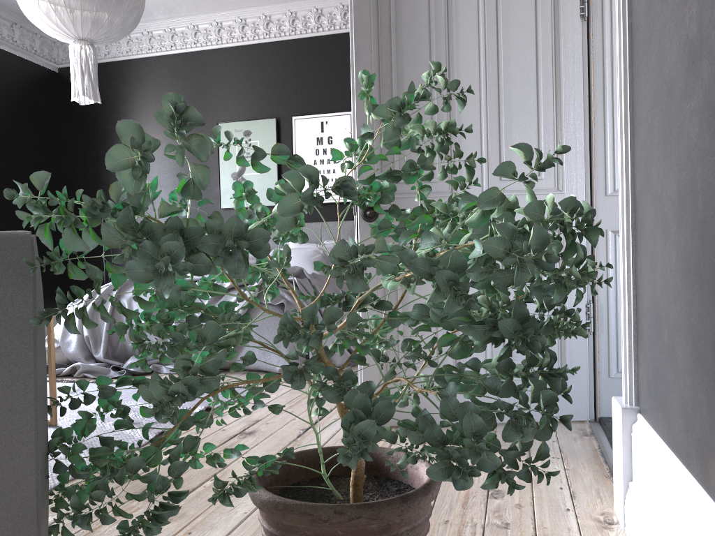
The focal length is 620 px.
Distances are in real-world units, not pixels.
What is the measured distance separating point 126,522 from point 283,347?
3.43 m

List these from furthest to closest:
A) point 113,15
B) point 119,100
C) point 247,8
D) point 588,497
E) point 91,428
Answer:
point 119,100 → point 247,8 → point 113,15 → point 588,497 → point 91,428

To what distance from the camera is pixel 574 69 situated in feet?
9.32

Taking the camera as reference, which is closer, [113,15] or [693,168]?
[693,168]

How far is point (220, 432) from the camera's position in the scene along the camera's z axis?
9.38 ft

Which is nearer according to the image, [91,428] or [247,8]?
[91,428]

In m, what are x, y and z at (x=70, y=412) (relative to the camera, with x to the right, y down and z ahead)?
(-1.54, 0.71, 3.34)

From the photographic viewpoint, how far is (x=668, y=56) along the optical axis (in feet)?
4.27

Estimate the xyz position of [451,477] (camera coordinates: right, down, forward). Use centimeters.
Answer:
(11, 24, 75)

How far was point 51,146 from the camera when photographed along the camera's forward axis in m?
8.13

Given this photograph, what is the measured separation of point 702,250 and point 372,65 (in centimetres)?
204

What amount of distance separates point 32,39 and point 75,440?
8327mm

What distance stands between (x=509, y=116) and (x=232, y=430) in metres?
1.94

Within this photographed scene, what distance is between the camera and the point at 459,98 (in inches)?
41.2

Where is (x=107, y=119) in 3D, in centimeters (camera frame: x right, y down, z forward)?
(-327, -211, 811)

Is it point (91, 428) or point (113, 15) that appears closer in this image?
point (91, 428)

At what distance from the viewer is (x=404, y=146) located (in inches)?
45.6

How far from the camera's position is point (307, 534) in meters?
1.06

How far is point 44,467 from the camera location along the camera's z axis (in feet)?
2.95

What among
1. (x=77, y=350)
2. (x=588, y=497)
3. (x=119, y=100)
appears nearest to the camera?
(x=588, y=497)

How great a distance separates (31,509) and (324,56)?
7.16 meters

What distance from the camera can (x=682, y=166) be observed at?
1.21 meters

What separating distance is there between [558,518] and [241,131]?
6.63 m
